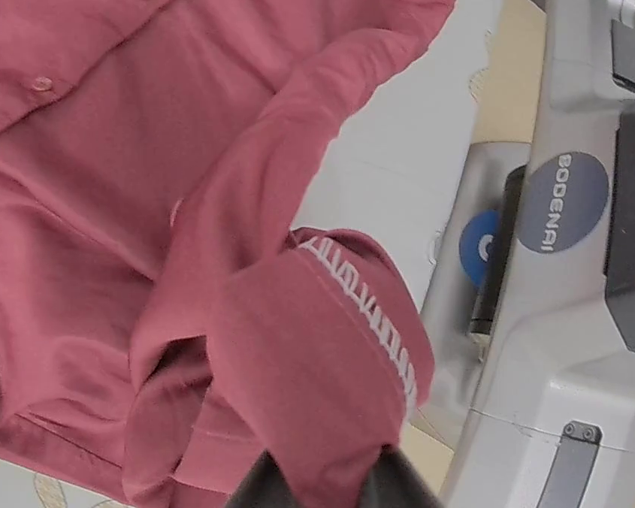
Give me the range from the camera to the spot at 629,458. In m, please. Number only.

0.201

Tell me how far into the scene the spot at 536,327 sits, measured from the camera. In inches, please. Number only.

8.3

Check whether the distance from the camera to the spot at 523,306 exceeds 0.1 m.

Yes

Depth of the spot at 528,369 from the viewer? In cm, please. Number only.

21.9

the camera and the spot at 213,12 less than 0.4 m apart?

Yes

